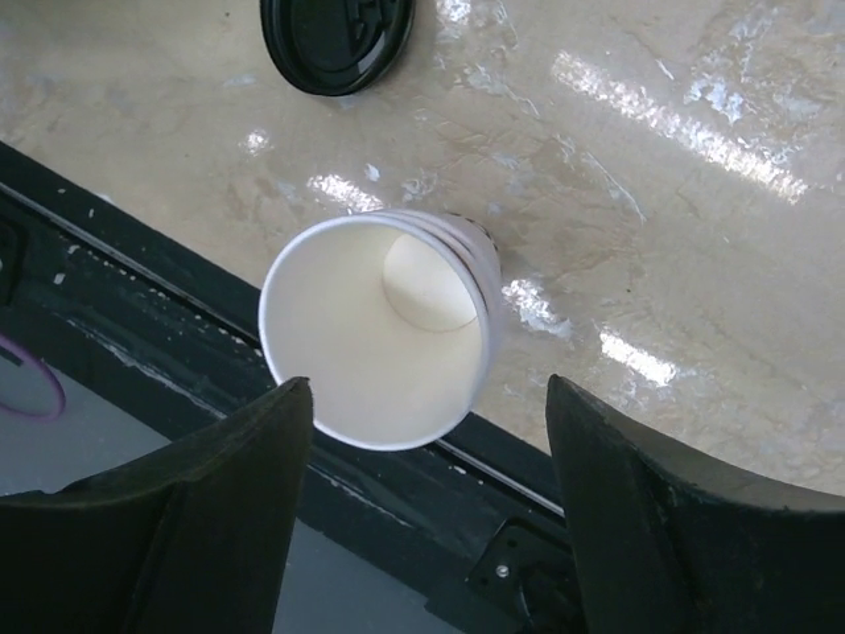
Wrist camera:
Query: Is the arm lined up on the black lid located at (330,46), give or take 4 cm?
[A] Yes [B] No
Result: B
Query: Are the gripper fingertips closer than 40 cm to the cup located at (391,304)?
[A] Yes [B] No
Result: A
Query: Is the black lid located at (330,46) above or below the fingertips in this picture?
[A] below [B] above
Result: B
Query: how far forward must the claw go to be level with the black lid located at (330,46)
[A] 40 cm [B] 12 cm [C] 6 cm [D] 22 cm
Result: D
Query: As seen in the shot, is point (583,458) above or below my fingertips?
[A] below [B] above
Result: A
